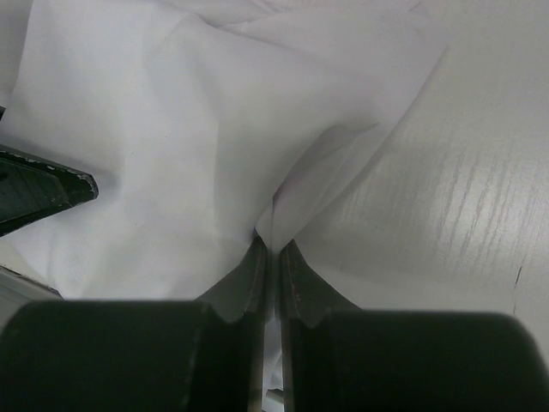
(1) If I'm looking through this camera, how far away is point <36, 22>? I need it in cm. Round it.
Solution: Around 18 centimetres
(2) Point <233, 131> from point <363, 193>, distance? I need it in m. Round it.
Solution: Around 0.07 metres
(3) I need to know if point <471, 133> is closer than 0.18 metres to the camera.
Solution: Yes
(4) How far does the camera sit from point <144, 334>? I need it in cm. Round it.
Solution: Around 3 centimetres
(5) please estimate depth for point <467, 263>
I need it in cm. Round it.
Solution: Around 15 centimetres
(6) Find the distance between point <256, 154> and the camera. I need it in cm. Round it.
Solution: Around 15 centimetres
